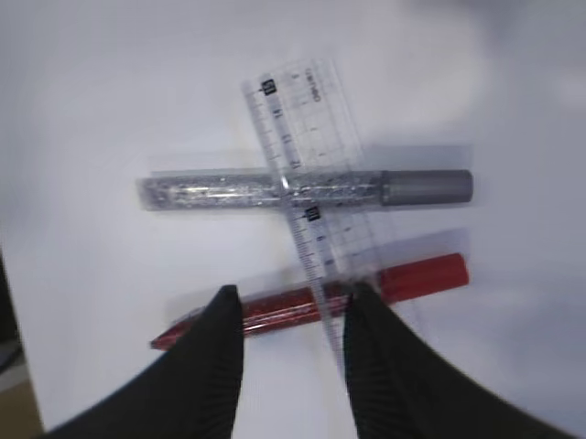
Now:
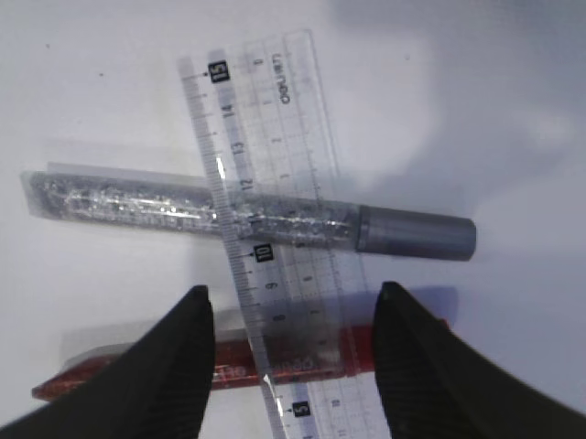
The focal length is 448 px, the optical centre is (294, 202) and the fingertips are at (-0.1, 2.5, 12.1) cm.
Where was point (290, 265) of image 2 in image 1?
[334, 220]
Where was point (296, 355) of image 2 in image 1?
[345, 290]
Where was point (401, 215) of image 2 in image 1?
[413, 172]
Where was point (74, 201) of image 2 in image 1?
[175, 194]
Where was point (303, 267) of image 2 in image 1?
[343, 221]
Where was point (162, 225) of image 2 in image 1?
[238, 203]
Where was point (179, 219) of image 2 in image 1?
[250, 198]
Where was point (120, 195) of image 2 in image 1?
[206, 186]
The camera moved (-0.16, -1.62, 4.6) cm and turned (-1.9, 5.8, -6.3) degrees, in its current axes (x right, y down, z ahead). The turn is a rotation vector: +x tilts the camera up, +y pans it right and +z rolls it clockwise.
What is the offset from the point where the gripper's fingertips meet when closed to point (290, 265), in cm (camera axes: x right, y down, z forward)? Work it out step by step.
Same point in image 1: (334, 220)
Lens distortion: small
Corrected for the turn = (334, 220) rotated by (1.9, -5.8, 6.3) degrees = (287, 207)
Disparity in y = 207 - 265 = -58 px
Pixels from centre = 207 - 202 = 5 px
Depth = (focal length · move down - pixels from centre · move ahead) / disparity = (448 · (-1.62) - 5 · 4.6) / (-58) = (-725.76 - 23) / (-58) = -748.76 / (-58) = 12.9 cm
Right of the camera = (x - centre x) · depth / focal length = (290 - 294) · 12.9 / 448 = -0.1 cm
Down from the camera = (y - centre y) · depth / focal length = (265 - 202) · 12.9 / 448 = 1.8 cm
Offset = (right, down, depth) - fingertips = (-0.1, 1.8, 12.9) - (-0.1, 2.5, 12.1) = (0.0, -0.7, 0.8) cm
Between the fingers? maybe
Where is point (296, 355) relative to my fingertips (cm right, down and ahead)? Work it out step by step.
Same point in image 1: (345, 290)
Lens distortion: small
Corrected for the turn = (345, 290) rotated by (1.9, -5.8, 6.3) degrees = (290, 277)
Disparity in y = 277 - 355 = -78 px
Pixels from centre = 277 - 202 = 75 px
Depth = (focal length · move down - pixels from centre · move ahead) / disparity = (448 · (-1.62) - 75 · 4.6) / (-78) = (-725.76 - 345) / (-78) = -1070.76 / (-78) = 13.7 cm
Right of the camera = (x - centre x) · depth / focal length = (296 - 294) · 13.7 / 448 = 0.1 cm
Down from the camera = (y - centre y) · depth / focal length = (355 - 202) · 13.7 / 448 = 4.7 cm
Offset = (right, down, depth) - fingertips = (0.1, 4.7, 13.7) - (-0.1, 2.5, 12.1) = (0.2, 2.2, 1.6) cm
Between the fingers? no
